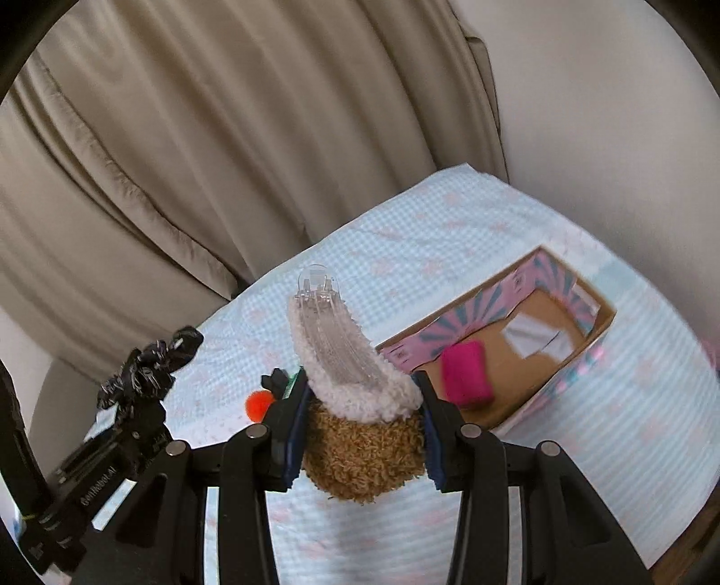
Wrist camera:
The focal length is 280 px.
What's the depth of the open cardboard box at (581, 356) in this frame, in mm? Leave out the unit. 258
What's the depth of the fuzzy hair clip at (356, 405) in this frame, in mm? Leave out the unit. 91
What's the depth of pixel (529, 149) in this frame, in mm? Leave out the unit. 601
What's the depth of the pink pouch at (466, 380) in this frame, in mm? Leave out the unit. 356
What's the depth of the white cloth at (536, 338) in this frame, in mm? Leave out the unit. 364
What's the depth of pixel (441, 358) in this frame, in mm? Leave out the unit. 405
